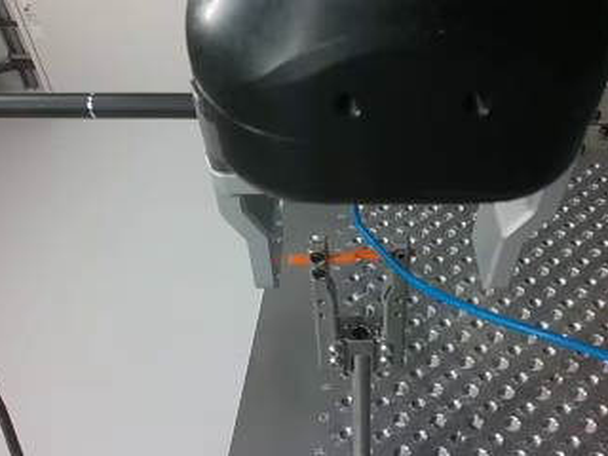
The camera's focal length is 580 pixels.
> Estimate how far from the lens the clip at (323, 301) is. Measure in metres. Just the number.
0.19
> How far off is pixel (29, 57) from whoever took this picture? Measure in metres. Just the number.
2.10
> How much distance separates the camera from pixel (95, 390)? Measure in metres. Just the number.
1.22
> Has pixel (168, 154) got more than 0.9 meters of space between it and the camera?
yes
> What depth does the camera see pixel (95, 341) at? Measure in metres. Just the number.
1.33
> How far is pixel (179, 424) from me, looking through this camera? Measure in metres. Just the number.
1.15
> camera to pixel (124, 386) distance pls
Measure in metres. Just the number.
1.22
